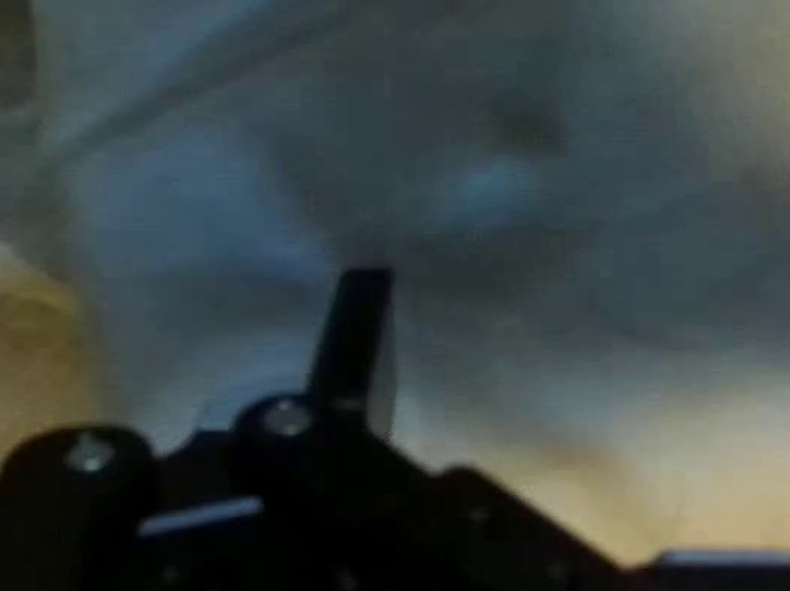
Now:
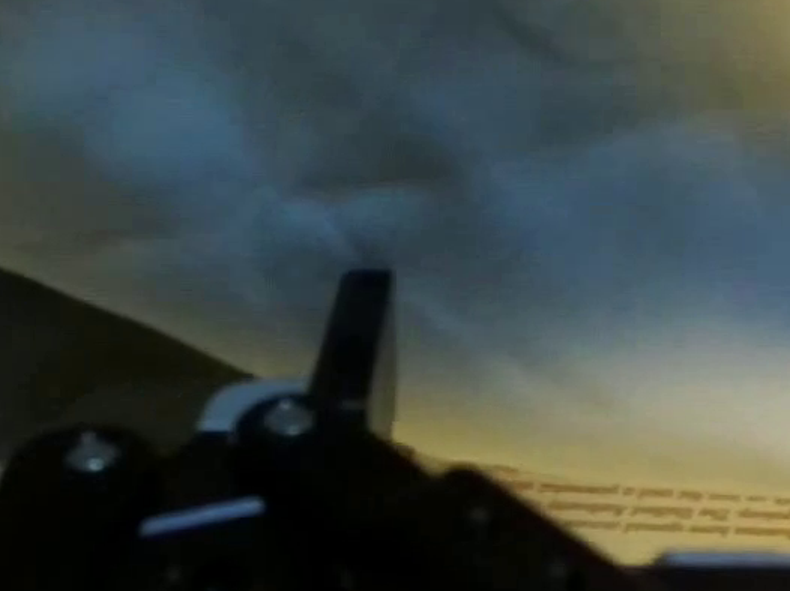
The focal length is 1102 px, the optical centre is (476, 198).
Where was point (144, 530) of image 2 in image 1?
on the gripper
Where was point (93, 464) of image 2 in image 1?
on the gripper
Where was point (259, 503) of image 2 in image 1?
on the gripper
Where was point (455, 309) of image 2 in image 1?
out of view
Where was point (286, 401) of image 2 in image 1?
on the gripper
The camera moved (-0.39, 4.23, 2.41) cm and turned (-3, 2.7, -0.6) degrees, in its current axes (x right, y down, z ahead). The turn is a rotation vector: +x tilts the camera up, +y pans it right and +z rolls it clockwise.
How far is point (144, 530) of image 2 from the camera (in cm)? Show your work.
In image 1: it moves with the camera, so can't triangulate
Depth by eye ≈ 10.5 cm
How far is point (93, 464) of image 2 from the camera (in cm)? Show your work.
In image 1: it moves with the camera, so can't triangulate
Depth by eye ≈ 10.5 cm
